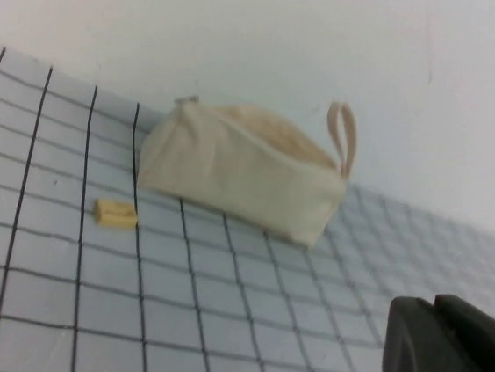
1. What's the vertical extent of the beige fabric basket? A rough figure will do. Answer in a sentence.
It stands 0.13 m high.
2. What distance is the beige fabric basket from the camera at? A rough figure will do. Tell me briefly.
0.48 m from the camera.
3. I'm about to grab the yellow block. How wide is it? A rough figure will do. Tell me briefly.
About 0.02 m.
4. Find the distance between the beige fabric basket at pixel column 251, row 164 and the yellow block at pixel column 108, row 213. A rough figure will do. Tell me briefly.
About 0.13 m.
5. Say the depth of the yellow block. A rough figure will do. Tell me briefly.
Maybe 0.43 m.
